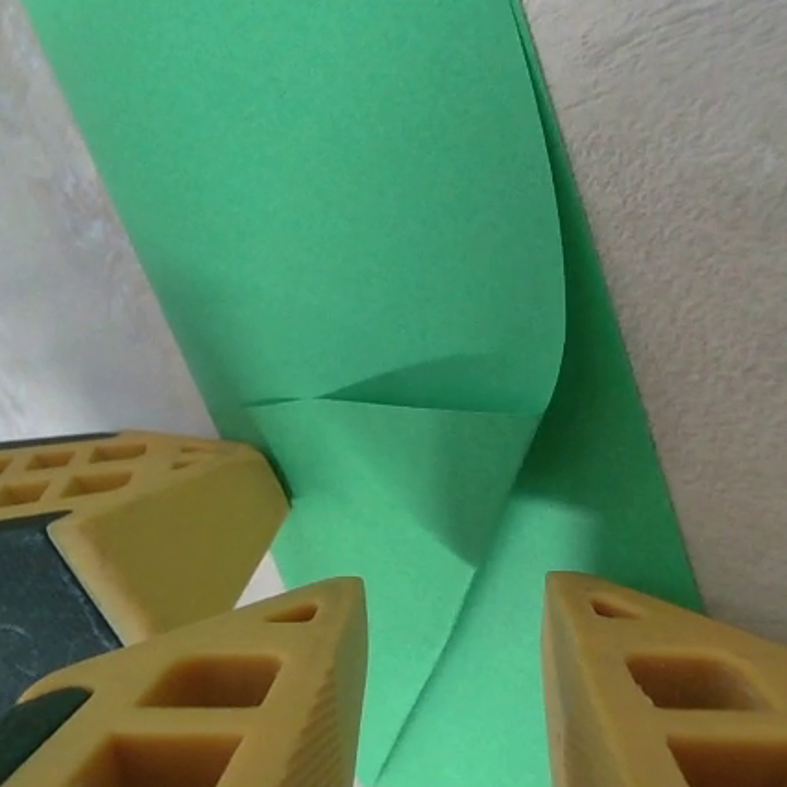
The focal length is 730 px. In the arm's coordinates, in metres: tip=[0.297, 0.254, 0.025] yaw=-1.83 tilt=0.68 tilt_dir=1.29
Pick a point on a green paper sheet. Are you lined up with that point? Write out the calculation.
Green paper sheet: at (305, 91)
Spot straight below the gripper: (519, 548)
Error right in the picture ≈ -0.035 m
Error up in the picture ≈ 0.060 m
Picture right, in the arm's axes = (cos(yaw), sin(yaw)) = (cos(-1.83), sin(-1.83)) = (-0.256, -0.967)
Picture up, in the arm's axes = (-sin(yaw), cos(yaw)) = (0.967, -0.256)
Move = error right × picture right + error up × picture up = -0.035 × (-0.256, -0.967) + 0.060 × (0.967, -0.256) = (0.067, 0.018) m
Goal = tip + move = (0.297, 0.254) + (0.067, 0.018) = (0.364, 0.272) m
Distance to move = √(0.067² + 0.018²) = 0.069 m
Lined up (within 0.02 m)? 0.069 ≥ 0.02, so no
